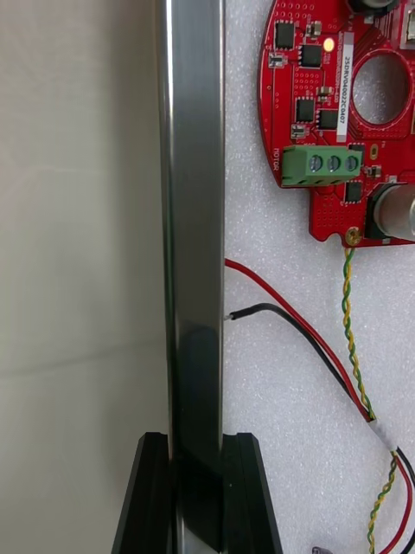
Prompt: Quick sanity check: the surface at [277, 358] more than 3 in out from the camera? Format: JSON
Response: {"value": true}

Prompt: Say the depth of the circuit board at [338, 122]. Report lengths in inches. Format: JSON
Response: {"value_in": 5.3}

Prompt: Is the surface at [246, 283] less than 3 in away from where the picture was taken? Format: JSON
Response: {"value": false}

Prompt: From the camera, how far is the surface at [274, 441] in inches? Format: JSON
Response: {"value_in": 6.7}

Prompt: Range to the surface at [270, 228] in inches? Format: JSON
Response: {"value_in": 5.6}

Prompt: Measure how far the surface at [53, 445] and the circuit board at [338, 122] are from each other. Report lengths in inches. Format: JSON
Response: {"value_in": 6.9}

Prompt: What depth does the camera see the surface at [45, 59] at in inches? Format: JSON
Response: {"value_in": 4.2}

